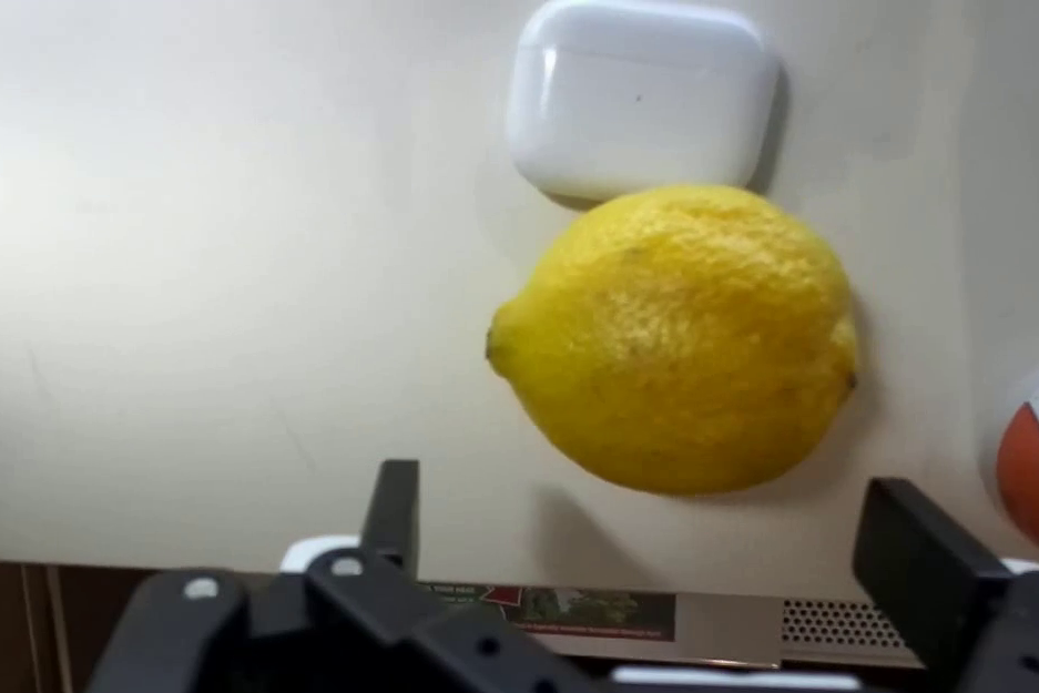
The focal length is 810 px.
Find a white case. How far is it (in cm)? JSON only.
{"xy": [639, 106], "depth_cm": 18.5}
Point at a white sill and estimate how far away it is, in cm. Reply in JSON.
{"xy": [123, 366], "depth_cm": 23.2}
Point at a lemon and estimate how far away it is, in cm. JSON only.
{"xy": [676, 345], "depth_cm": 15.3}
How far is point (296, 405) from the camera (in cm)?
22.7
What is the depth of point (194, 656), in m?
0.093
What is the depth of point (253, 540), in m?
0.237
